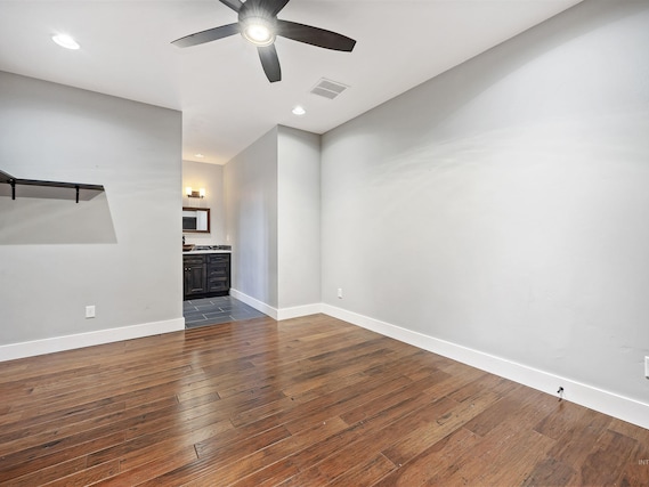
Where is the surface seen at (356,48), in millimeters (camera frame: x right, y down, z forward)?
(282, -1703, 2529)

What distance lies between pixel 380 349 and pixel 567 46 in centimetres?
300

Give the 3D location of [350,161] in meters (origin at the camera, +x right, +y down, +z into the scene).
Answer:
(0.37, -1.15, 4.07)

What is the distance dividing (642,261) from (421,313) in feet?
5.78

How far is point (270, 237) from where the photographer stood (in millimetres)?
4450

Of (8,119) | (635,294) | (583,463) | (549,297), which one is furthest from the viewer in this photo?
(8,119)

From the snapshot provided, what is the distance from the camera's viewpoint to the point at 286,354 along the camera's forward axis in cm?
298

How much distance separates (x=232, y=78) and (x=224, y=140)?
79.7 inches

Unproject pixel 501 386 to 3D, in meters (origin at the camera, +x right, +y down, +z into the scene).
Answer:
(1.42, 1.15, 2.31)

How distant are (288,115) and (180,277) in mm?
2566

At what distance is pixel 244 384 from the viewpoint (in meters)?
2.37

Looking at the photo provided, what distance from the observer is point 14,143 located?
2.92m

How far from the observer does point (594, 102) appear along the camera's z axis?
1.98m

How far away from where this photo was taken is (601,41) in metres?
1.94

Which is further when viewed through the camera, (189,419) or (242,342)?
(242,342)

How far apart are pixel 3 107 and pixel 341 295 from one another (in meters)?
4.21

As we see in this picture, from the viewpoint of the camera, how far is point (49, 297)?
3061 mm

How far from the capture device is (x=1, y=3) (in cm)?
206

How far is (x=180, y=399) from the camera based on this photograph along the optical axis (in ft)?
7.11

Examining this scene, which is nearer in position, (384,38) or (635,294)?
(635,294)

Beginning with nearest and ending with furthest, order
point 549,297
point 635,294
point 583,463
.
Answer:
point 583,463 < point 635,294 < point 549,297

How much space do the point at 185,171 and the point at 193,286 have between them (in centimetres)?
241
